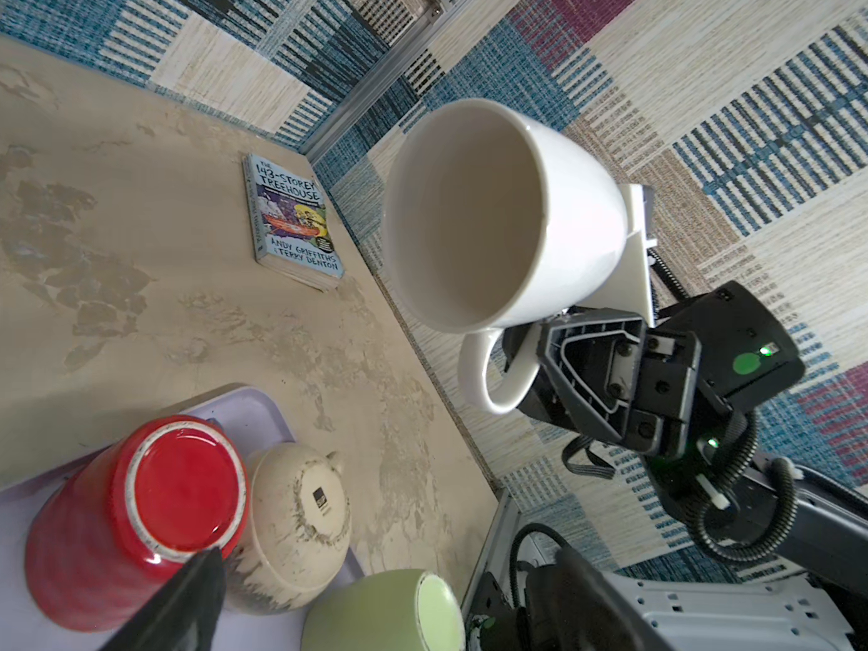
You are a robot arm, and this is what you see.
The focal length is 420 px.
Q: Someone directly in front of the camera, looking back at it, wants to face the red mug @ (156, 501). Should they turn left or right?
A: right
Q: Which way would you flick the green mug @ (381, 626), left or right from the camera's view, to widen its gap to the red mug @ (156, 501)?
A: right
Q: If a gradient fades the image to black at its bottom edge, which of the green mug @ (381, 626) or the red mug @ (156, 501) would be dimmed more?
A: the green mug
